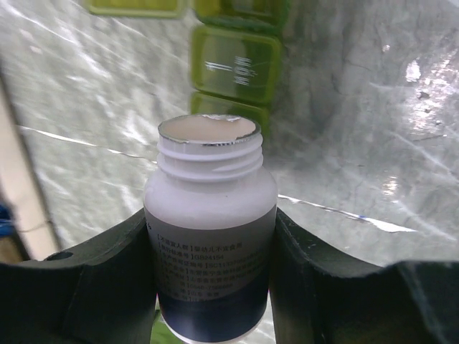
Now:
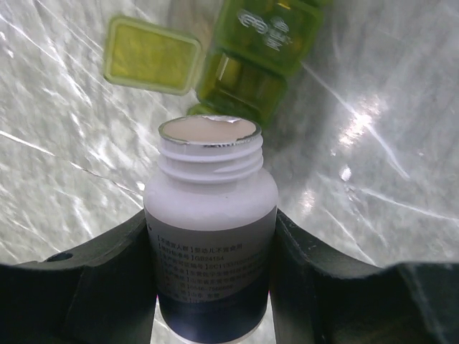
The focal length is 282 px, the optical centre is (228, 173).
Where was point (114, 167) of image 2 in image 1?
[146, 142]
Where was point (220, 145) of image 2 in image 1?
moved
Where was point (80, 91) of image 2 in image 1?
[98, 67]
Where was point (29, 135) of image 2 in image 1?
[70, 130]
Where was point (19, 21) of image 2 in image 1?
[34, 13]
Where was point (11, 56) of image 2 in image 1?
[40, 53]
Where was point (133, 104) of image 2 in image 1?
[146, 64]
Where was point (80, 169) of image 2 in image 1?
[118, 154]
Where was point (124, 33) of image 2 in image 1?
out of view
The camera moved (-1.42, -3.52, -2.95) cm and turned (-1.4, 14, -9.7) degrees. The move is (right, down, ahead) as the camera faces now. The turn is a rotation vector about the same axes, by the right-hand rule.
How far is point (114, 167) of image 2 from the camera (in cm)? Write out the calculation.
Match in image 1: (146, 142)
Lens distortion: small
Without the rotation = (146, 142) rotated by (1.4, -14, 9.7) degrees = (72, 110)
Disparity in y = 110 - 167 = -57 px
Pixels from centre = 110 - 173 = -63 px
Depth = (focal length * move down - pixels from centre * move ahead) / disparity = (282 * (-3.52) - (-63) * (-2.95)) / (-57) = (-992.64 - 185.85) / (-57) = -1178.49 / (-57) = 20.7 cm
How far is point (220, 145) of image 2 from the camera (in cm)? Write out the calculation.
Match in image 1: it moved, so can't triangulate
Estimated depth ≈ 8.2 cm
